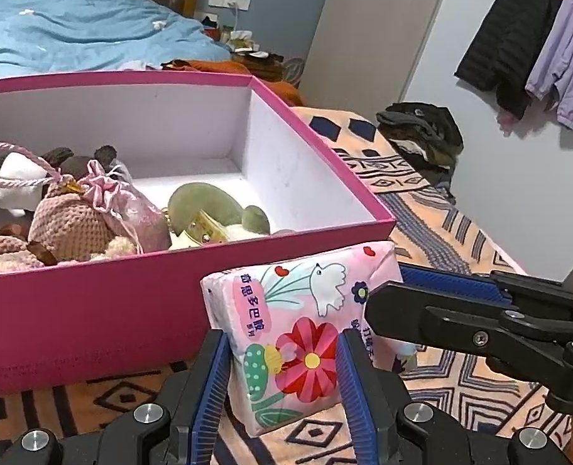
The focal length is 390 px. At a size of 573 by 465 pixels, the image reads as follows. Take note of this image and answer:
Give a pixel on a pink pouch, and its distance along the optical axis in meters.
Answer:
(120,202), 0.248 meters

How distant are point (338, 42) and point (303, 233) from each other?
2262 millimetres

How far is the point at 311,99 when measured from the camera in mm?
2442

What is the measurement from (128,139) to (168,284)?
0.793ft

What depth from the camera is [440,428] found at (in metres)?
0.07

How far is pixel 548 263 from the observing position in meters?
1.28

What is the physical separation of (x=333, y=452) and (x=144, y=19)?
5.581 ft

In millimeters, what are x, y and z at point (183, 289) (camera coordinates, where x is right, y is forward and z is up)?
(-52, 190, -29)

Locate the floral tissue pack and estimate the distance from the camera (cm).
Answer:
[303, 334], 12.1 cm

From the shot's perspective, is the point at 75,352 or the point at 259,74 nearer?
the point at 75,352

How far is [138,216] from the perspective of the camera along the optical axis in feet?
0.84

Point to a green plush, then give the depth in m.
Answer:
(215, 208), 0.287 m

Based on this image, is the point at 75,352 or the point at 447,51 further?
the point at 447,51

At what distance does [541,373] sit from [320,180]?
9.59 inches

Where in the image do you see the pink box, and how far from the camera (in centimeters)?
[45, 321], 15.7 centimeters

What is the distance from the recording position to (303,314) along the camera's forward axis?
0.12 m

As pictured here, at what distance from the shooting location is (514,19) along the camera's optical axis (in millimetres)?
1143

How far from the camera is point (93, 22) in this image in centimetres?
124.0

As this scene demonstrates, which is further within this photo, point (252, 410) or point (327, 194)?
point (327, 194)

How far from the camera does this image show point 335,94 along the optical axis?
223.3cm

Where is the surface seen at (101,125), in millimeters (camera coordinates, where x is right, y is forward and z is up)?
(-180, 337, 105)
